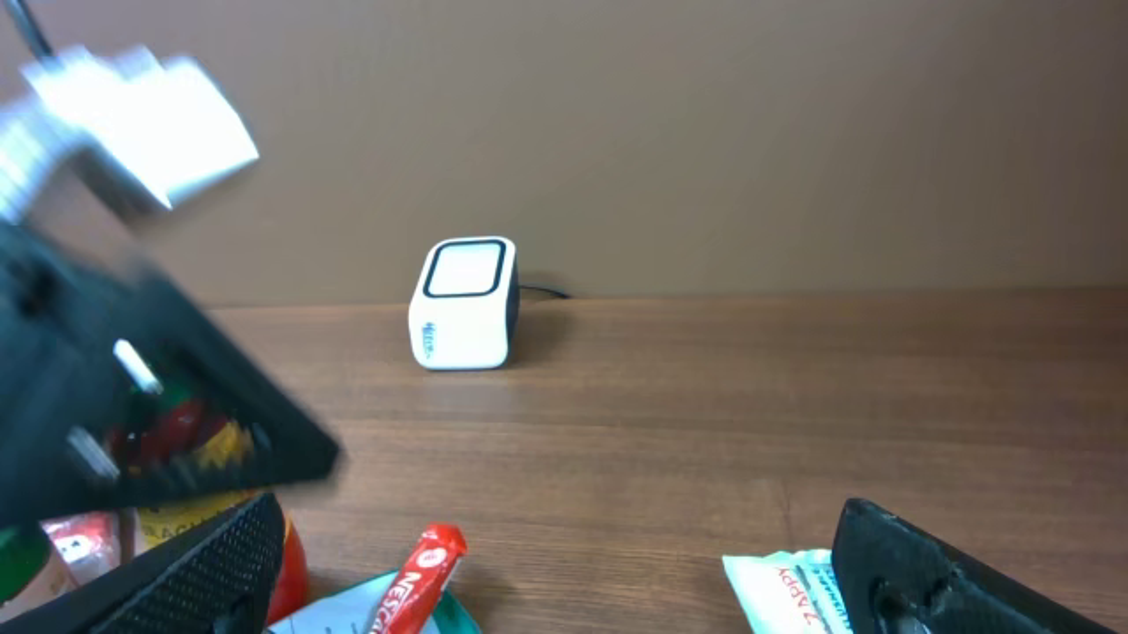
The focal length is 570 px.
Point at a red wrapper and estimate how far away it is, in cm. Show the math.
Pixel: (409, 601)
Endpoints: (400, 572), (440, 597)
Apparent size = √((440 − 400)² + (597 − 572)²) = 47 px
Physical size ≈ 2.4 cm
Depth = focal length × physical size ÷ apparent size = 570 × 2.4 ÷ 47 = 29.1 cm
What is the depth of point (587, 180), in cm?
58.6
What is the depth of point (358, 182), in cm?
62.4
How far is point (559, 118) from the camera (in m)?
0.562
